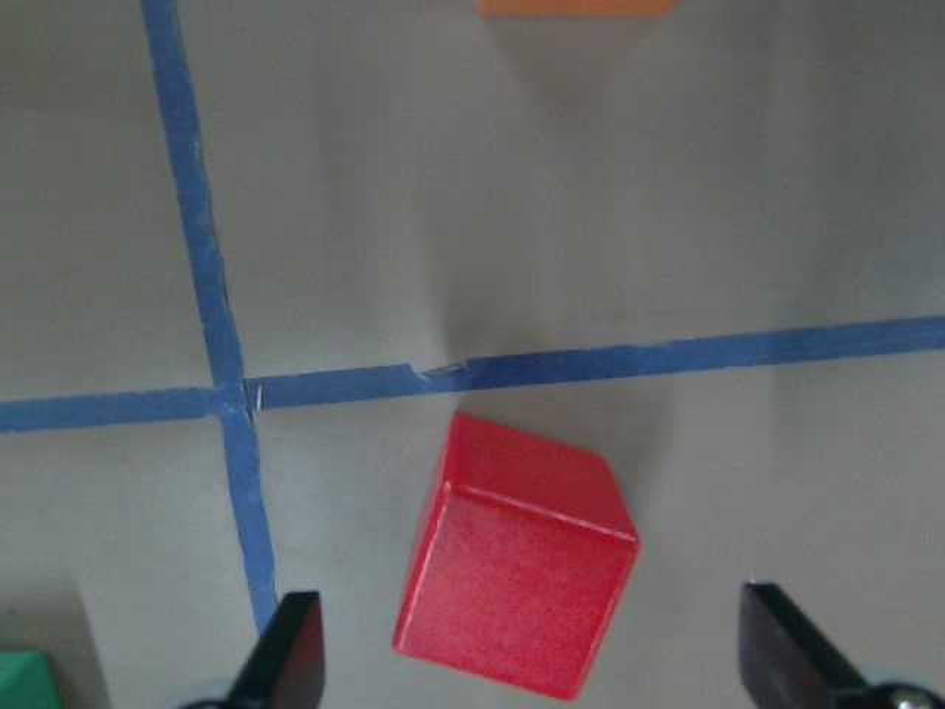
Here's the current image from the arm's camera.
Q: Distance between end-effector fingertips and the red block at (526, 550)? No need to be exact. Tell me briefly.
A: About 0.01 metres.
